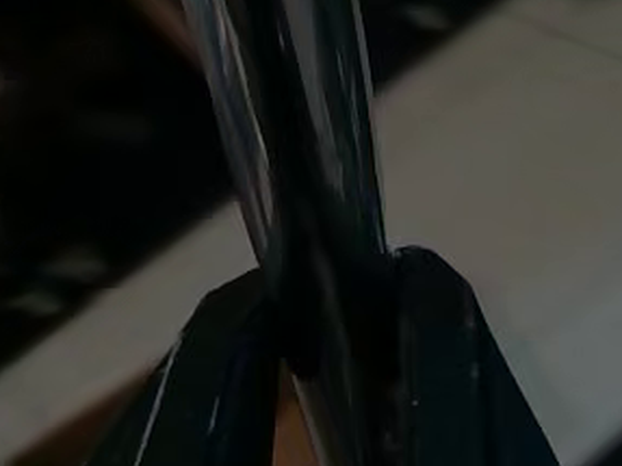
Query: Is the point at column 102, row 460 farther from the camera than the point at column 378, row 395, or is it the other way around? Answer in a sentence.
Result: It's the point at column 378, row 395.
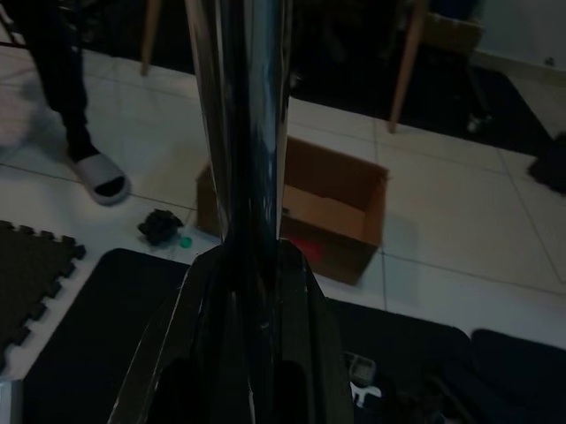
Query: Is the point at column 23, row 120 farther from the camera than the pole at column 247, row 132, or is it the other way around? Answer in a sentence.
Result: It's the point at column 23, row 120.
